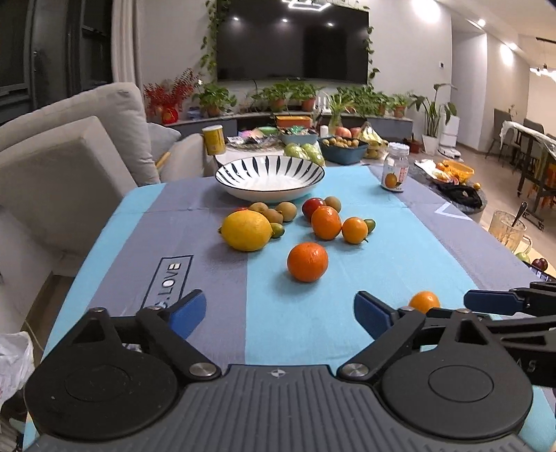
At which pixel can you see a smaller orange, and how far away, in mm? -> (424, 301), 189 mm
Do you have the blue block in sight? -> No.
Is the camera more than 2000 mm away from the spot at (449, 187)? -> No.
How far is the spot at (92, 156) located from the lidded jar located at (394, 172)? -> ~591 mm
